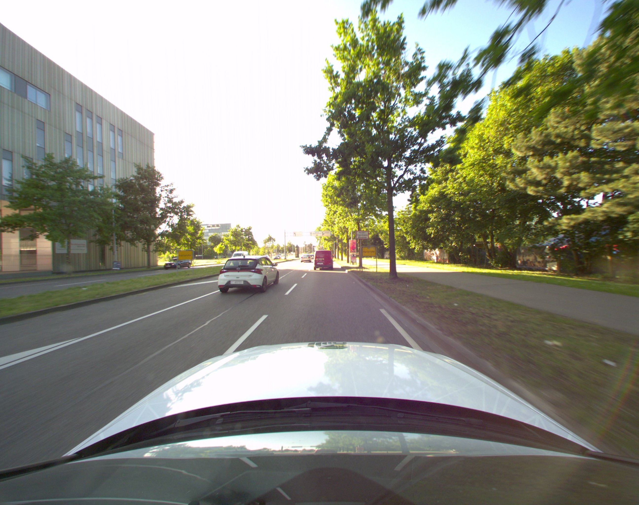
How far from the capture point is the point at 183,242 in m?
40.9

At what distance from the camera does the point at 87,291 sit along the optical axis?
9.28 metres

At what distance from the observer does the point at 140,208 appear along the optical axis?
93.2 ft

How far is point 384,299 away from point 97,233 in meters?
36.7

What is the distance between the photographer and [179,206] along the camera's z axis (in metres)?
33.3

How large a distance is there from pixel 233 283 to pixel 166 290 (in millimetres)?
4243

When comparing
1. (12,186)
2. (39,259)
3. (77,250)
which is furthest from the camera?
(77,250)

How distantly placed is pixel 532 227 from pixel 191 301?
18.3 m

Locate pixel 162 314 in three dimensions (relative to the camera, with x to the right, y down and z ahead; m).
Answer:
(-4.06, 1.57, 6.00)

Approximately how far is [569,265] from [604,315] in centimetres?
1541

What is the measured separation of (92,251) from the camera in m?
30.7

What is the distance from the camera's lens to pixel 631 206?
28.8 ft

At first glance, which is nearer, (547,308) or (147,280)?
(547,308)

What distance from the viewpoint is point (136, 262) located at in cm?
3778

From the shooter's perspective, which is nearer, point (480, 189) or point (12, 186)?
point (480, 189)

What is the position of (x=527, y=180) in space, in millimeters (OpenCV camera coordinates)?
(10718, -3650, 12616)

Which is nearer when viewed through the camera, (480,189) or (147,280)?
(147,280)

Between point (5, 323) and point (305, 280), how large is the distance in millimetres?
9777

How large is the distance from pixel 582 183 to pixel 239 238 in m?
65.7

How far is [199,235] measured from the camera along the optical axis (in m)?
42.6

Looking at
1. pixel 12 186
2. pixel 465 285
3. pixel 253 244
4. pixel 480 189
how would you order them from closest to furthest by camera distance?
1. pixel 465 285
2. pixel 480 189
3. pixel 12 186
4. pixel 253 244

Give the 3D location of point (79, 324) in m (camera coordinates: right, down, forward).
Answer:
(-5.46, 1.61, 5.34)

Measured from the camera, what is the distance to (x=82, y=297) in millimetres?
7799
